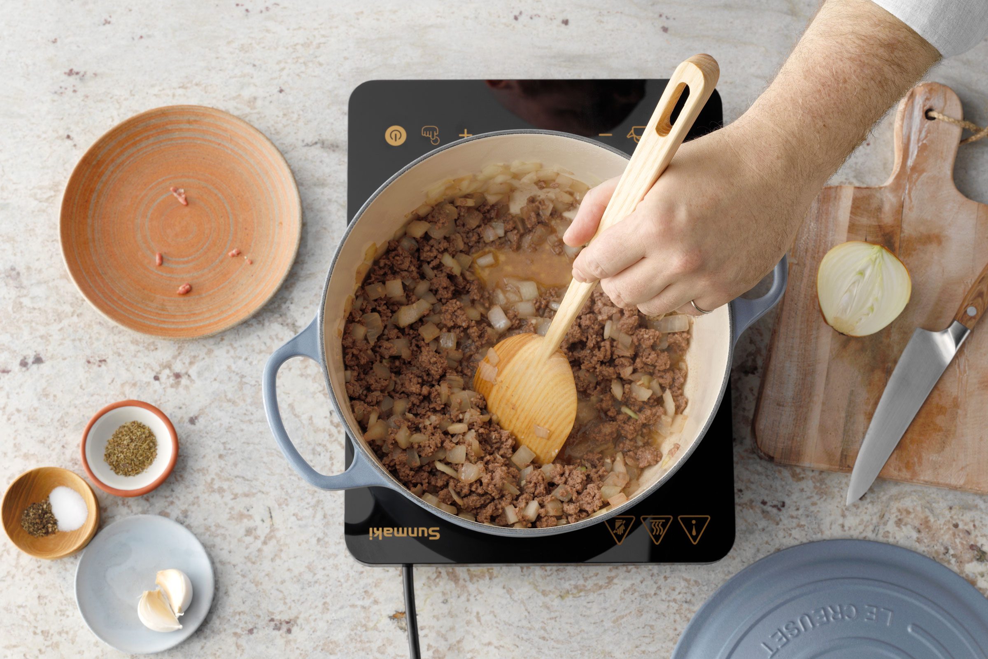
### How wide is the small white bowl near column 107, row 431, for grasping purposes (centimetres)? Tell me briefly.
Just about 6.9 centimetres.

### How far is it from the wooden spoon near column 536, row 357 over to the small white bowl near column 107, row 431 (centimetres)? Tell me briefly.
Estimated: 30.8 centimetres.

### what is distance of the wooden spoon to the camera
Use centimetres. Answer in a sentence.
It's about 57.3 centimetres away.

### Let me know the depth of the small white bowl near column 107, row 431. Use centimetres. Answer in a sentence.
The small white bowl near column 107, row 431 sits about 60.0 centimetres away.

